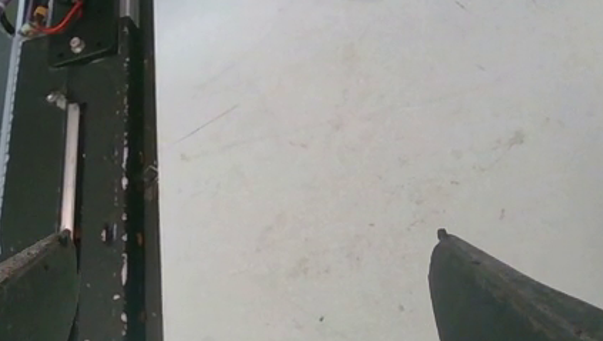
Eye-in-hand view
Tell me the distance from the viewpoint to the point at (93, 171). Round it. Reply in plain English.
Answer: 51 centimeters or so.
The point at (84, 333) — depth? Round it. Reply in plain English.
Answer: Roughly 44 centimeters.
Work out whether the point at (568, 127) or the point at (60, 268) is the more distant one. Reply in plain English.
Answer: That's the point at (568, 127).
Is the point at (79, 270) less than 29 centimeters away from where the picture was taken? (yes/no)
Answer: No
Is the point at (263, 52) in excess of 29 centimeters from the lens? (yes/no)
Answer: Yes
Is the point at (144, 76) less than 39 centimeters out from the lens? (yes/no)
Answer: No
